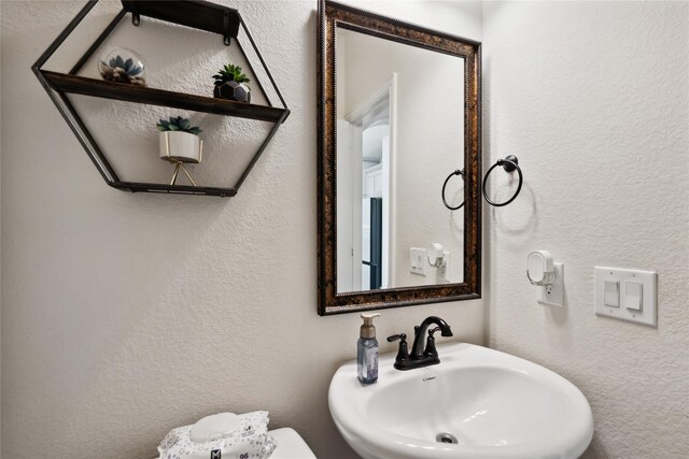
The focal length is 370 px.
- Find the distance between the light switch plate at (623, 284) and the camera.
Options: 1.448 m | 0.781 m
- 0.781 m
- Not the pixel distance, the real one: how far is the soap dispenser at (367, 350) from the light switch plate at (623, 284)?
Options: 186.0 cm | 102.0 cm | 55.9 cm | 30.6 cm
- 55.9 cm
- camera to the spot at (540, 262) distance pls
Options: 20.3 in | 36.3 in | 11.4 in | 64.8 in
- 36.3 in
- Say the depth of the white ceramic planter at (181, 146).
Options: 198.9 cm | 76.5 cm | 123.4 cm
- 76.5 cm
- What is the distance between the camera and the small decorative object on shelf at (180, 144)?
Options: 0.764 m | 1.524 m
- 0.764 m
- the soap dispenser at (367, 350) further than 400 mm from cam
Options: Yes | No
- Yes
